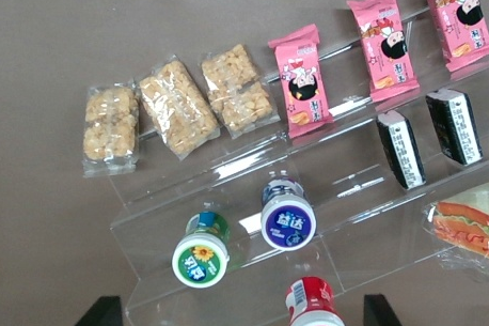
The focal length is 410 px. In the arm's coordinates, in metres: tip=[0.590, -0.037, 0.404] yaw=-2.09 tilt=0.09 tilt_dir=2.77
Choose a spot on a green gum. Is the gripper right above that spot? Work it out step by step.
Green gum: pixel (202, 257)
Going straight down, the gripper lands at: (262, 131)
Offset right in the picture ≈ -0.060 m
Offset up in the picture ≈ -0.098 m
Picture right, in the arm's axes = (cos(yaw), sin(yaw)) = (cos(-2.09), sin(-2.09)) = (-0.496, -0.868)
Picture up, in the arm's axes = (-sin(yaw), cos(yaw)) = (0.868, -0.496)
Move = offset right × picture right + offset up × picture up = -0.060 × (-0.496, -0.868) + (-0.098) × (0.868, -0.496) = (-0.055, 0.101) m
Goal = tip + move = (0.590, -0.037) + (-0.055, 0.101) = (0.535, 0.064) m
Length of the move = √((-0.055)² + 0.101²) = 0.115 m
Lined up (within 0.02 m)? 0.115 ≥ 0.02, so no
